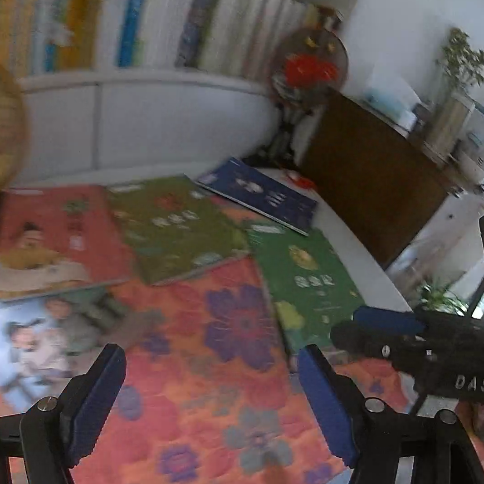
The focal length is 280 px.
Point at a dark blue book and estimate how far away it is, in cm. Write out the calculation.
Pixel: (236, 181)
Edge pixels: (213, 170), (313, 217)
Size in pixels = √((313 − 213)² + (217 − 170)²) = 110 px
Real size ≈ 21.9 cm
Distance from the camera = focal length × real size / size in pixels = 280 × 21.9 / 110 = 55.7 cm
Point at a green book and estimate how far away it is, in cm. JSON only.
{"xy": [178, 235], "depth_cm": 38.8}
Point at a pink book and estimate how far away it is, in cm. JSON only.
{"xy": [57, 239], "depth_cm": 32.8}
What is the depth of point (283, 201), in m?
0.522
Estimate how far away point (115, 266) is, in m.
0.328
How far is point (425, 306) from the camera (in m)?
1.342
